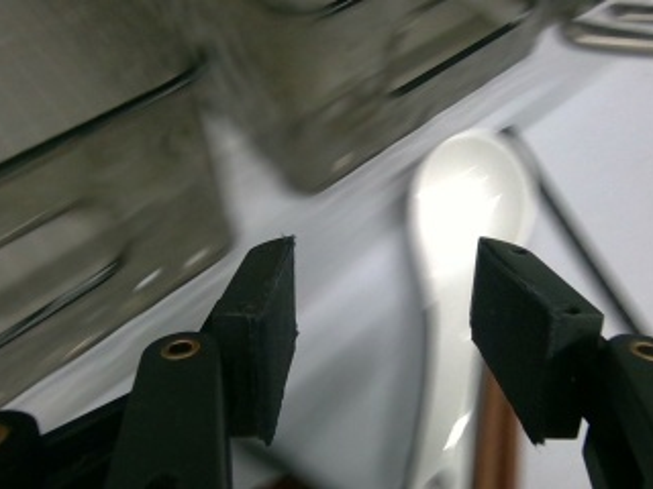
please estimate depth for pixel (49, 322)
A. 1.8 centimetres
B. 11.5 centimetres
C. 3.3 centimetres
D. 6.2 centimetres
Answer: B
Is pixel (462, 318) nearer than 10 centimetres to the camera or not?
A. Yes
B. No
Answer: B
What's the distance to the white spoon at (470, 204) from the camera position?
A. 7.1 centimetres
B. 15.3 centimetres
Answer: B
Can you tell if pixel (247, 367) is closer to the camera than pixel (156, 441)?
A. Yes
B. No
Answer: B
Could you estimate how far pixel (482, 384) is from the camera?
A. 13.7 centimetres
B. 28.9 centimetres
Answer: A
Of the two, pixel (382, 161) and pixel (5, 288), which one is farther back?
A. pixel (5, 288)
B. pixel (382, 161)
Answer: B
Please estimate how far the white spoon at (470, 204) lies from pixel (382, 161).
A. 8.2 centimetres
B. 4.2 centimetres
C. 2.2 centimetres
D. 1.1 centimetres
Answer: B
